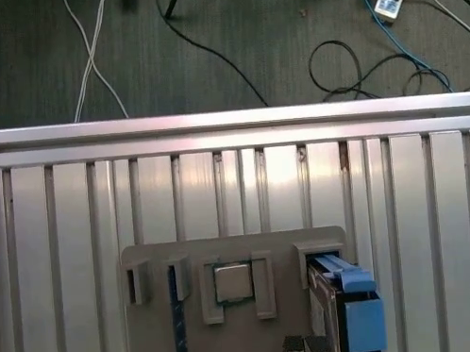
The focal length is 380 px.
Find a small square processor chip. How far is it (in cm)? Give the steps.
Pixel: (232, 282)
Edge pixels: (232, 263), (234, 301)
Size in pixels = sqrt((234 - 232)^2 + (301 - 263)^2) = 38 px
Actual size: about 3.4 cm
Distance = focal length * actual size / size in pixels = 380 * 3.4 / 38 = 34.0 cm
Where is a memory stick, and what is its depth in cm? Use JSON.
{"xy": [178, 304], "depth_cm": 32.8}
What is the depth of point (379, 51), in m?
1.214
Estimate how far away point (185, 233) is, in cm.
35.2
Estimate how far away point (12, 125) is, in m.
1.192
